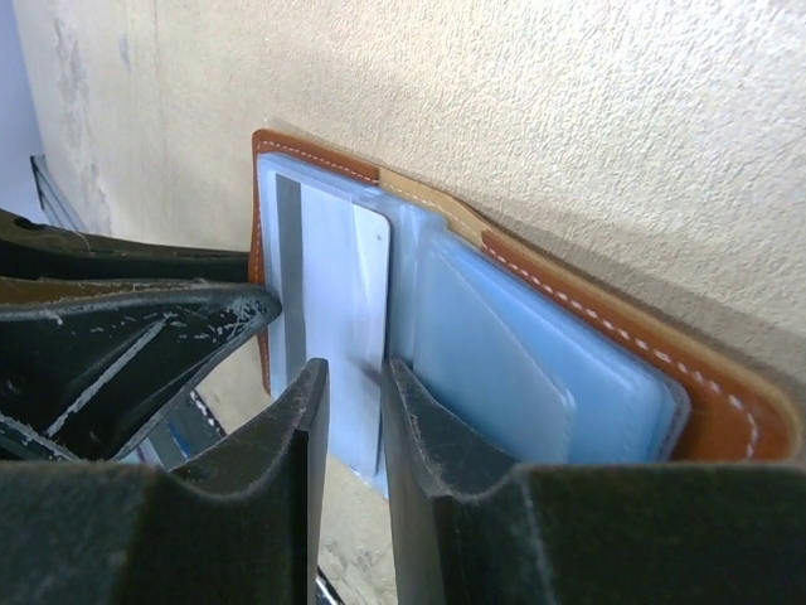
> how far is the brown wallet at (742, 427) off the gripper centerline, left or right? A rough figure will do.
Maybe 0.06 m right.
